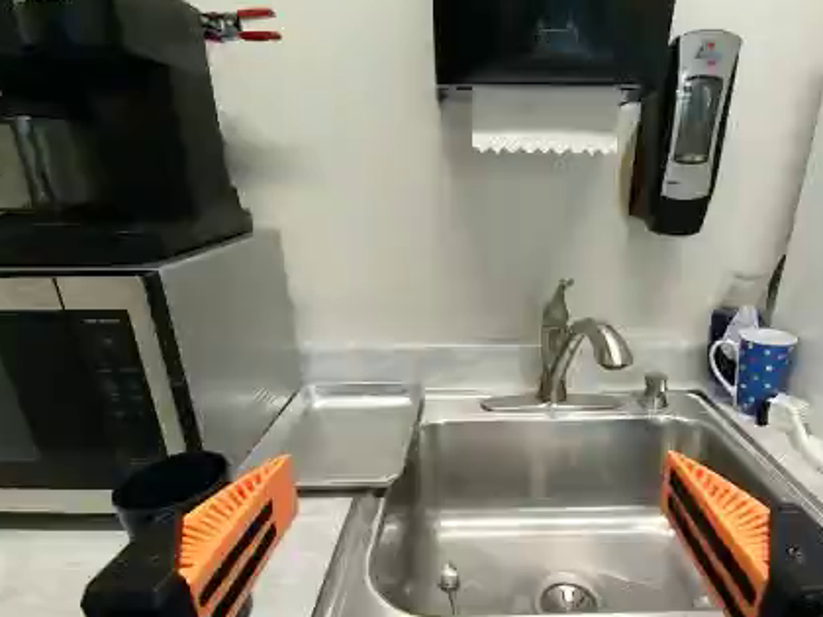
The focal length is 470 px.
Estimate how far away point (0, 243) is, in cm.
47.6
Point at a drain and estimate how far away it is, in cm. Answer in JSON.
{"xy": [565, 598], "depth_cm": 74.6}
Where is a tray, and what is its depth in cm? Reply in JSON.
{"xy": [349, 433], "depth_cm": 79.6}
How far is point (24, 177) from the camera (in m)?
0.541
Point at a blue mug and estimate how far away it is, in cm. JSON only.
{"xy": [757, 369], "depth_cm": 80.4}
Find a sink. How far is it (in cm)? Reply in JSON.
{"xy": [486, 537], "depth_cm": 84.3}
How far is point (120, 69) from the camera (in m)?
0.508
